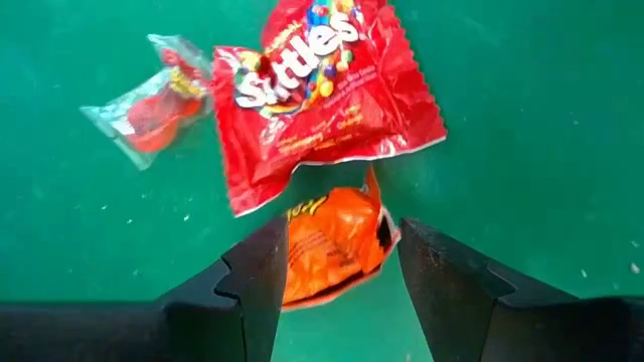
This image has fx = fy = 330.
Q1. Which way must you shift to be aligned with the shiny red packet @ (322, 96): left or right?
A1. Left.

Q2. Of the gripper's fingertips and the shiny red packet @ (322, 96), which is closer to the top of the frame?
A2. The shiny red packet @ (322, 96).

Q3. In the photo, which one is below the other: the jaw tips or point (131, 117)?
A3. The jaw tips.

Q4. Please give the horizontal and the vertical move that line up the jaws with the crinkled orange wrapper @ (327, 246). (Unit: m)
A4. Left by 0.008 metres / down by 0.008 metres.

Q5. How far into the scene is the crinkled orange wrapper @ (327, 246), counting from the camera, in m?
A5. 0.116 metres.

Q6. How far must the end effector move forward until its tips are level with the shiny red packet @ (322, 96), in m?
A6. 0.020 metres.

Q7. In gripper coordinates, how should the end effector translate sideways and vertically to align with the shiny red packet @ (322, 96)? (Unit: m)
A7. Left by 0.010 metres / up by 0.043 metres.

